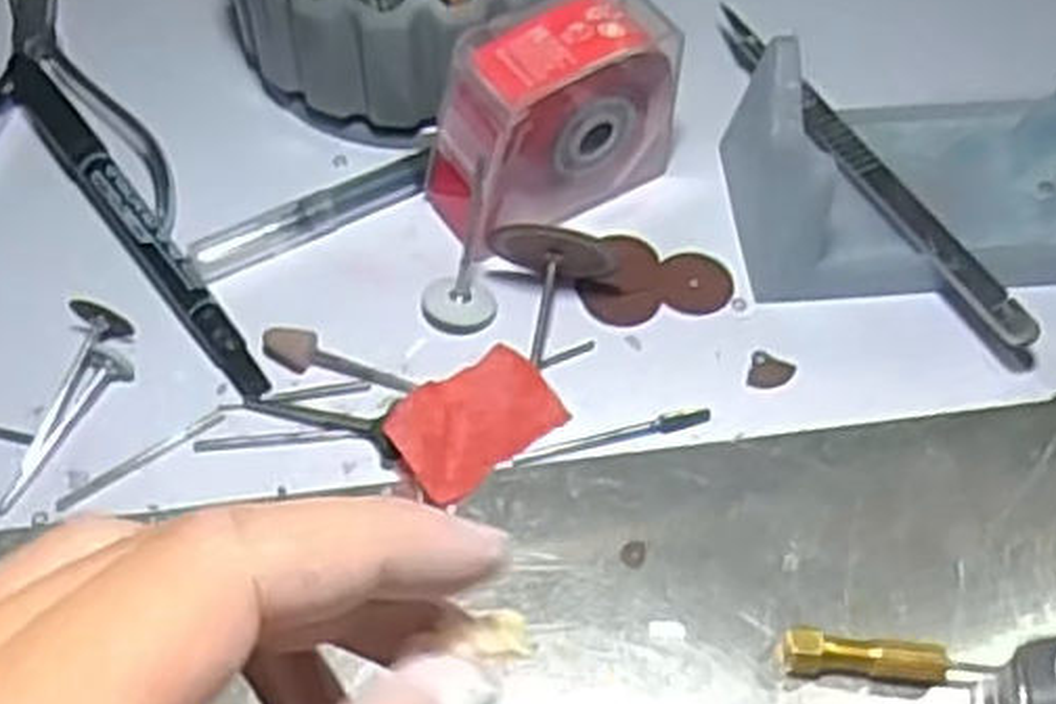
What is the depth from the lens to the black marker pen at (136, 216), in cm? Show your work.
Opposite edges: (8, 61), (265, 393)
Actual size across the view ≈ 11.4 cm
Size in the image = √((265 - 8)² + (393 - 61)²) = 420 px
Focal length ≈ 1190 px
Depth = focal length · actual size / size in the image = 1190 · 11.4 / 420 = 32.3 cm
